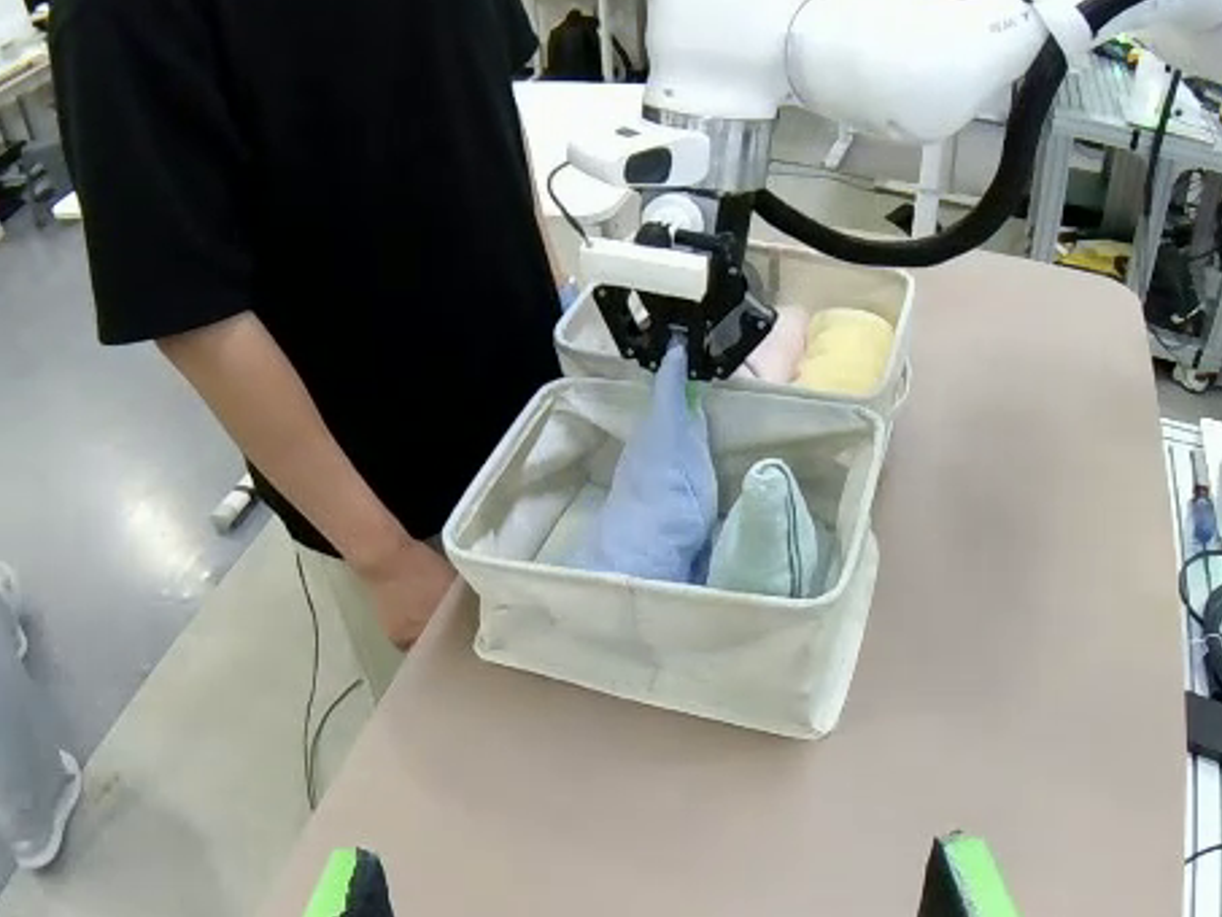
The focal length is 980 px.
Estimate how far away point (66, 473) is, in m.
2.425
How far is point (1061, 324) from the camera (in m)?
1.025
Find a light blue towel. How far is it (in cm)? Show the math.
Location: (651, 527)
Endpoints: (623, 453), (717, 495)
Span in pixels = sqrt((717 - 623)^2 + (495 - 453)^2) = 103 px
True span: about 7.5 cm
Distance = focal length * true span / span in pixels = 980 * 7.5 / 103 = 71.4 cm
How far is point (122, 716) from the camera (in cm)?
184.4
